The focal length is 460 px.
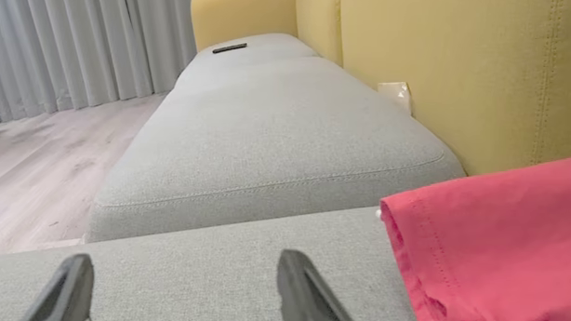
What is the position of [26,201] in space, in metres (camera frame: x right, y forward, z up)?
(-1.024, 1.664, -0.148)

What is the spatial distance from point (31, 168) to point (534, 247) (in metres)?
2.323

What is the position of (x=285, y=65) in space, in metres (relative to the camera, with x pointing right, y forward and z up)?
(-0.009, 1.427, 0.273)

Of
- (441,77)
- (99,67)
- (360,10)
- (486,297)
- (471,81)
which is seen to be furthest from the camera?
(99,67)

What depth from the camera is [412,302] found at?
0.876 feet

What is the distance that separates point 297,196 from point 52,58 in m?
3.641

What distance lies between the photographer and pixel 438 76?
2.686ft

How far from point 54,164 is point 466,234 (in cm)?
226.9

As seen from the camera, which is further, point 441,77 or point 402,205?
point 441,77

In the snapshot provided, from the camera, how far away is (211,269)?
351 mm

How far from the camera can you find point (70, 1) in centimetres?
349.1

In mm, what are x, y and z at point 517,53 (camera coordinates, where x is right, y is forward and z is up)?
(256, 606, 117)

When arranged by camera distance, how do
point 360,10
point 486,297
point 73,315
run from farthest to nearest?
point 360,10
point 486,297
point 73,315

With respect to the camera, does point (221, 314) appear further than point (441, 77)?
No

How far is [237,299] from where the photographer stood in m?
0.304

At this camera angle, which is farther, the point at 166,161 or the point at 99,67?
the point at 99,67

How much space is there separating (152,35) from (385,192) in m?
3.381

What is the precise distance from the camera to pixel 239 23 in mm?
2839

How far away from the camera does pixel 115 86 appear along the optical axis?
3717 mm

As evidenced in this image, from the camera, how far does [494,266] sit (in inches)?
10.28

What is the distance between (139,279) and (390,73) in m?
0.872

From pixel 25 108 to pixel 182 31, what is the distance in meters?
1.510

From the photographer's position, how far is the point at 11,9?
11.362ft
